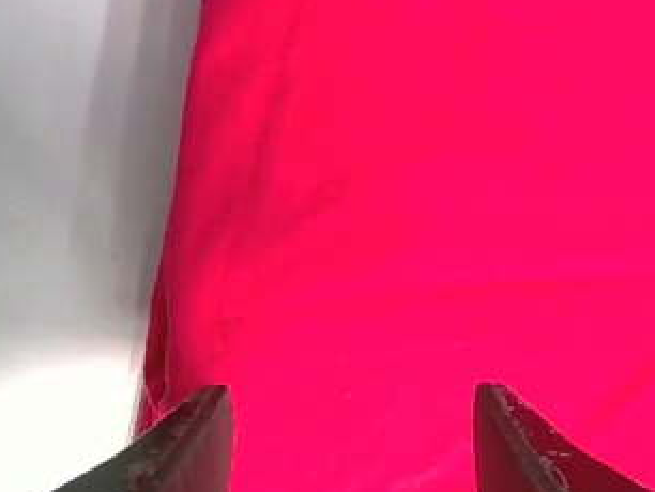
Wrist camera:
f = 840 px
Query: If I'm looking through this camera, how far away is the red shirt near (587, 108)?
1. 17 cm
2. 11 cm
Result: 1
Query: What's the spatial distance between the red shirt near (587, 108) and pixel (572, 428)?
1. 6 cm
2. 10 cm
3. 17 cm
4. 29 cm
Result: 2
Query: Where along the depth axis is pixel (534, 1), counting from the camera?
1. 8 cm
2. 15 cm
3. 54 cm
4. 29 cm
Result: 2
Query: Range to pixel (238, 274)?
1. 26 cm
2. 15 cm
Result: 2
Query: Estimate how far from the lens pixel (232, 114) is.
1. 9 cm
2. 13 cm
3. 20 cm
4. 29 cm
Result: 2
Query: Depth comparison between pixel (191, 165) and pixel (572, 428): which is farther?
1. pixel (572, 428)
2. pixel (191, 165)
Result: 1
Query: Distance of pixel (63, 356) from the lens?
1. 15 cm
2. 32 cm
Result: 1
